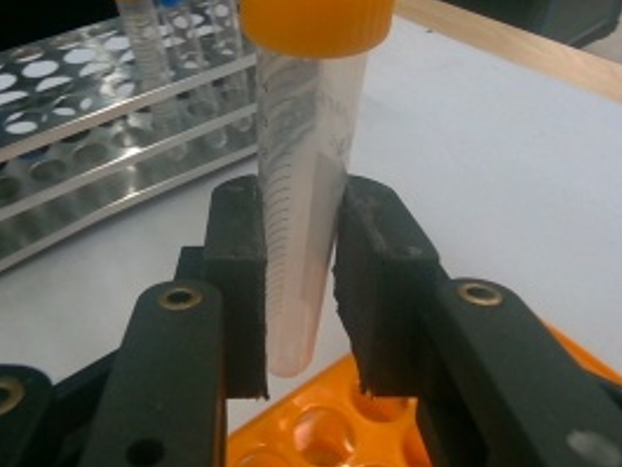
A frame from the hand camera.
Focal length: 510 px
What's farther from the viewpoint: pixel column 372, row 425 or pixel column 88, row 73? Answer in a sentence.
When pixel column 372, row 425 and pixel column 88, row 73 are compared by camera distance, the farther is pixel column 88, row 73.
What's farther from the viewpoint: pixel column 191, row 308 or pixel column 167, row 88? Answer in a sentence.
When pixel column 191, row 308 and pixel column 167, row 88 are compared by camera distance, the farther is pixel column 167, row 88.
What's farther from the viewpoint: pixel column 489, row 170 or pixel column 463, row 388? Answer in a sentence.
When pixel column 489, row 170 and pixel column 463, row 388 are compared by camera distance, the farther is pixel column 489, row 170.
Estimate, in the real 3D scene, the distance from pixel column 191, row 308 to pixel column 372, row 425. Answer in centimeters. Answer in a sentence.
A string stretched from pixel column 191, row 308 to pixel column 372, row 425 would measure 10.4 cm.
